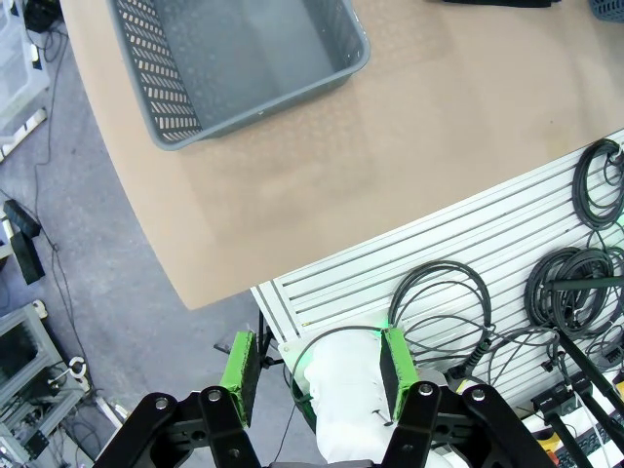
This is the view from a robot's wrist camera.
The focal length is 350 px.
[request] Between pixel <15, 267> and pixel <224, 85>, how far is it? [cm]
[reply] Approximately 197.1 cm
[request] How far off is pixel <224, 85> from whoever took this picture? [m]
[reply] Approximately 0.410 m
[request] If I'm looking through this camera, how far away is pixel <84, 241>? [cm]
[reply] Approximately 144.1 cm
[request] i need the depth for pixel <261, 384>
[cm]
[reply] Approximately 158.0 cm
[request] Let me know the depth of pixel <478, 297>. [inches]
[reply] Approximately 24.2 in
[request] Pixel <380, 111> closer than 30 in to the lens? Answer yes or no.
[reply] Yes
